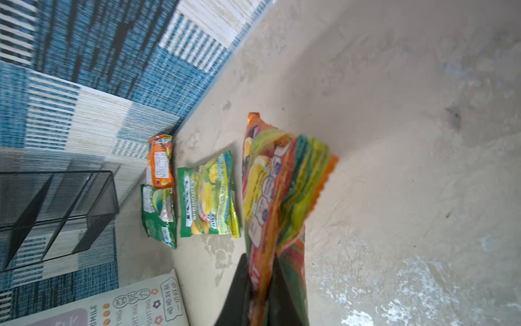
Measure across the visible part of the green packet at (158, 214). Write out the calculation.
Real size ≈ 12.3 cm
Edge pixels: (157, 188), (159, 240)
Size in pixels = √((159 − 157)² + (240 − 188)²) = 52 px
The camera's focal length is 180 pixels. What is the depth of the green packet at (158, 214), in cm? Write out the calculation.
Depth = focal length × real size / size in pixels = 180 × 12.3 / 52 = 42.6 cm
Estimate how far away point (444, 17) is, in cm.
17.3
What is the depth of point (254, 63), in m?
0.33
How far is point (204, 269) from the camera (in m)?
0.36
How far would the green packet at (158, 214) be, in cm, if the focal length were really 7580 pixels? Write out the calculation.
Depth = focal length × real size / size in pixels = 7580 × 12.3 / 52 = 1793.0 cm
